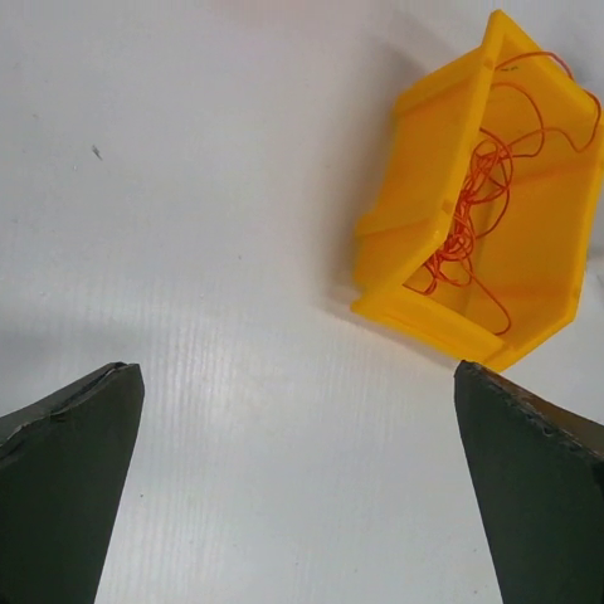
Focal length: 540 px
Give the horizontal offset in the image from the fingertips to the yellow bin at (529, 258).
right: 14.4 cm

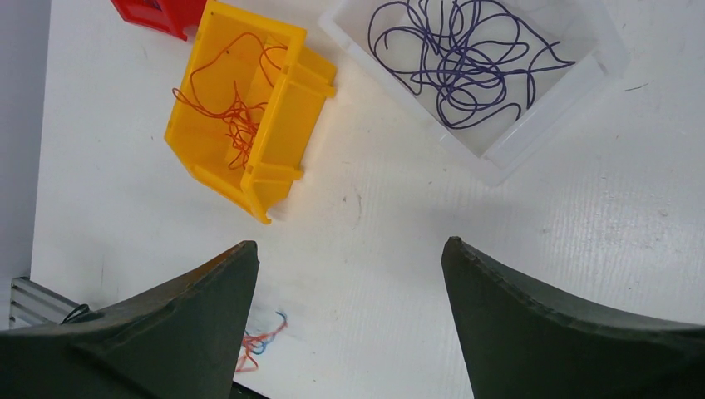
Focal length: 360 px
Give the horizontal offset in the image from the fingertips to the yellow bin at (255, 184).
left: 8.0 cm

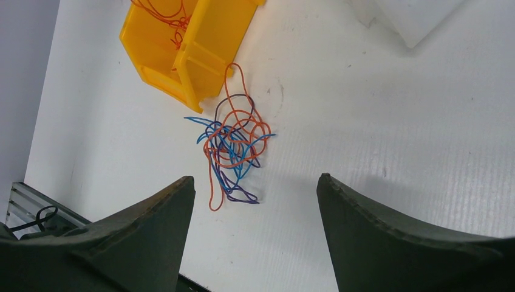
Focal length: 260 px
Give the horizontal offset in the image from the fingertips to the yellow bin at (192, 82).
left: 6.7 cm

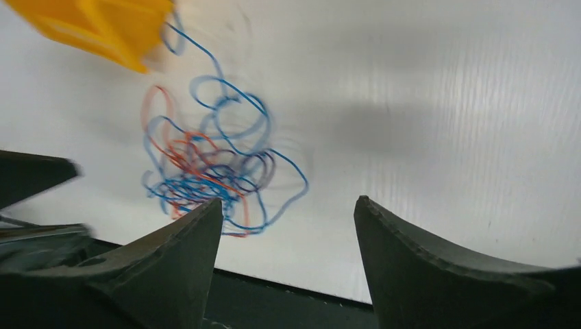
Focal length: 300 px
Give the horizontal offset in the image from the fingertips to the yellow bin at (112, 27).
left: 12.5 cm

